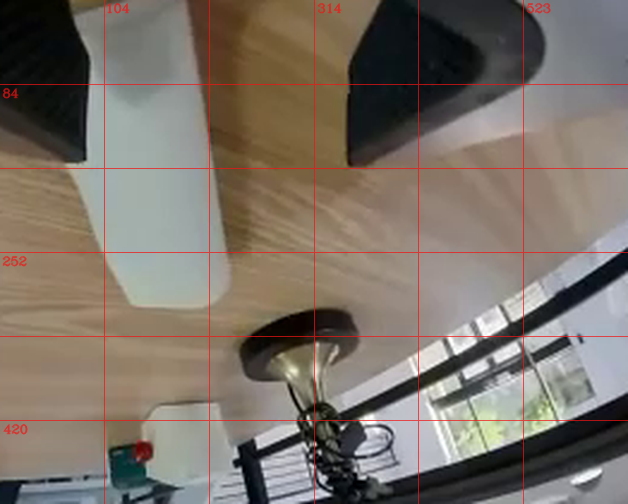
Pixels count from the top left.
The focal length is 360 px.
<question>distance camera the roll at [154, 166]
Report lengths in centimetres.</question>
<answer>Seen from the camera, the roll at [154, 166] lies at a depth of 14.5 cm.</answer>
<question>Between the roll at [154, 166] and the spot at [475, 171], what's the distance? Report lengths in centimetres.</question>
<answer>The Euclidean distance from the roll at [154, 166] to the spot at [475, 171] measures 22.1 cm.</answer>
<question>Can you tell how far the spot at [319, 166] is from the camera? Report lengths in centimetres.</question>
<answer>The depth of the spot at [319, 166] is 21.4 cm.</answer>
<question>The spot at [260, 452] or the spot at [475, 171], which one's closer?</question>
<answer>Of the spot at [475, 171] and the spot at [260, 452], nearest the camera position is the spot at [475, 171].</answer>
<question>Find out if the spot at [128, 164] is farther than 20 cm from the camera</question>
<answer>No.</answer>
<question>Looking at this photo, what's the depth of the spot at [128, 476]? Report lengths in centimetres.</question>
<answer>The camera sees the spot at [128, 476] at a depth of 51.2 cm.</answer>
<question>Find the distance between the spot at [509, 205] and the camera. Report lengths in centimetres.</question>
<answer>The estimated depth of the spot at [509, 205] from the camera is 31.8 cm.</answer>
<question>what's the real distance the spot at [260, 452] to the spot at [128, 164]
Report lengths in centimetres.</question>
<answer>Measured point to point, the spot at [260, 452] and the spot at [128, 164] are 104.8 cm apart.</answer>
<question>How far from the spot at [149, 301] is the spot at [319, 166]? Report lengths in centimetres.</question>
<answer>From the spot at [319, 166] to the spot at [149, 301] it is 13.0 cm.</answer>
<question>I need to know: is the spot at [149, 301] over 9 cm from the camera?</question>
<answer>Yes.</answer>
